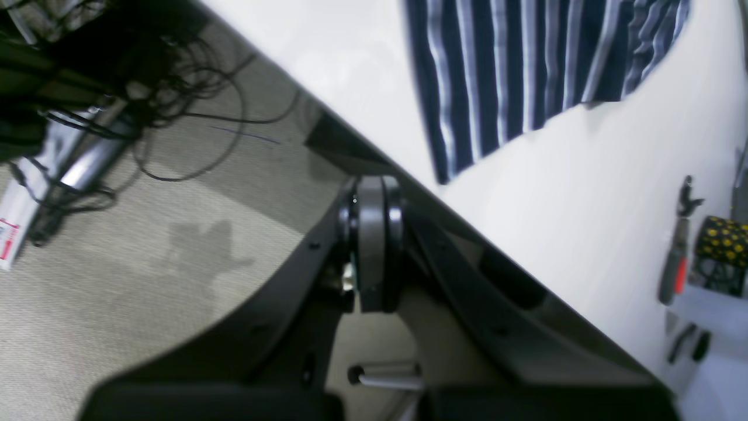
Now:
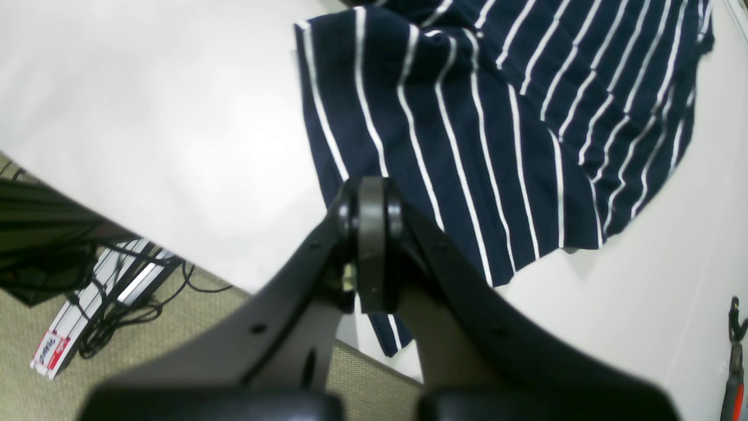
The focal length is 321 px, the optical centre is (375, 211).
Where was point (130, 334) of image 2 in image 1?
[84, 222]
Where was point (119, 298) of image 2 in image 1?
[66, 182]
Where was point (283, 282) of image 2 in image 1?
on the gripper
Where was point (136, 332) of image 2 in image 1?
[90, 220]
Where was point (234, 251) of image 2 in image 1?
[303, 56]
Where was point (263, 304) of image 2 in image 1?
on the gripper
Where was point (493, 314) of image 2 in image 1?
on the gripper
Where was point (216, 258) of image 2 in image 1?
[284, 62]
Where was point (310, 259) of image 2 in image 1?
on the gripper
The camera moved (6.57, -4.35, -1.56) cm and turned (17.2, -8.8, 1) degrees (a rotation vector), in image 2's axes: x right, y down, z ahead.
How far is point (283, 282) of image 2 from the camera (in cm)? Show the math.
In image 1: it moves with the camera, so can't triangulate
Depth by eye ≈ 7.0 cm
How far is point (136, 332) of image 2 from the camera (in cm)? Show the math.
In image 1: (90, 220)
Lens distortion: small
Without the rotation = (90, 220) rotated by (-17.2, 8.8, -1) degrees = (157, 318)
Disparity in x = 157 - 136 = 21 px
Pixels from centre = 157 - 375 = -218 px
Depth = (focal length · move right - pixels from centre · move ahead) / disparity = (321 · 6.57 - (-218) · (-1.56)) / 21 = (2108.97 - 340.08) / 21 = 1768.89 / 21 = 84.2 cm
